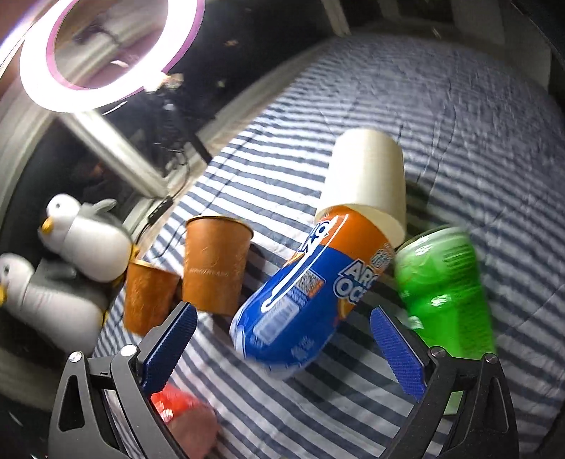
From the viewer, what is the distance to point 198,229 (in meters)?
0.188

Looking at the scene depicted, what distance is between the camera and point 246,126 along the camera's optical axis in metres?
0.382

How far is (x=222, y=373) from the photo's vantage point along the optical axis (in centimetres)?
17.7

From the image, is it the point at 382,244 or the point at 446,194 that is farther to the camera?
the point at 446,194

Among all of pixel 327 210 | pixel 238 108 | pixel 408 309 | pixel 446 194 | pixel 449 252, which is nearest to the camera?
pixel 449 252

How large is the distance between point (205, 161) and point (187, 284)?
0.258 meters

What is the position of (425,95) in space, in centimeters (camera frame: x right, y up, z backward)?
(24.4, 23.5, -26.5)

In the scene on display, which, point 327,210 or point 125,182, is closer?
point 327,210

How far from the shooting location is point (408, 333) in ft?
0.245

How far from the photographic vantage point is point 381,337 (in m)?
0.092

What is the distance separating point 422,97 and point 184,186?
1.514 ft

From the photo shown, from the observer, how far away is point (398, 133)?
24.6cm

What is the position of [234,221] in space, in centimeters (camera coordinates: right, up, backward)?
(-4.3, 0.8, -19.5)

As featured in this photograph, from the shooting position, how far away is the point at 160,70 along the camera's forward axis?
24.5 cm

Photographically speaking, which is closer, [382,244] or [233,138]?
[382,244]

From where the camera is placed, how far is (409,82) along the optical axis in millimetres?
294

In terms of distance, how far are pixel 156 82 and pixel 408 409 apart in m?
0.524

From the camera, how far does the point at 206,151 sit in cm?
36.1

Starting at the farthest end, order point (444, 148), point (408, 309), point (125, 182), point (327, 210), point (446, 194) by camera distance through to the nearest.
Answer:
1. point (125, 182)
2. point (444, 148)
3. point (446, 194)
4. point (327, 210)
5. point (408, 309)

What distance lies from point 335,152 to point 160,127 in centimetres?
33.9

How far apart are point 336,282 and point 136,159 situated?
0.428 m

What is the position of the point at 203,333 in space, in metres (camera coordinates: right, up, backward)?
(-0.086, -0.112, -0.208)

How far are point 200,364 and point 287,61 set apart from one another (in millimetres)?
785
